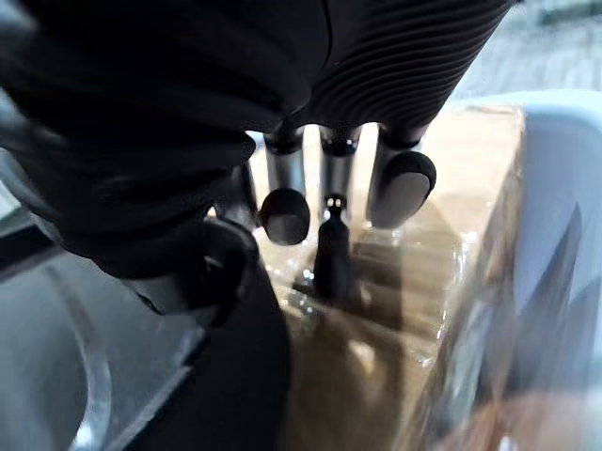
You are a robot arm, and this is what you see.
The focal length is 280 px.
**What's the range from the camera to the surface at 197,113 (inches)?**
Around 1.9 inches

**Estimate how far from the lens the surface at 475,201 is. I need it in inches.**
Around 5.9 inches

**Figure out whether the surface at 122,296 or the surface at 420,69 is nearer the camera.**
The surface at 420,69

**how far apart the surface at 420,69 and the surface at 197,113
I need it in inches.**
Around 2.1 inches

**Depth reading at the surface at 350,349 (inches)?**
Around 4.0 inches

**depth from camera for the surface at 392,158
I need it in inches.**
Around 4.2 inches

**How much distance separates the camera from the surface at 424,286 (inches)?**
Around 4.5 inches

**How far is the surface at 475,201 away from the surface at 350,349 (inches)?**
Around 4.2 inches

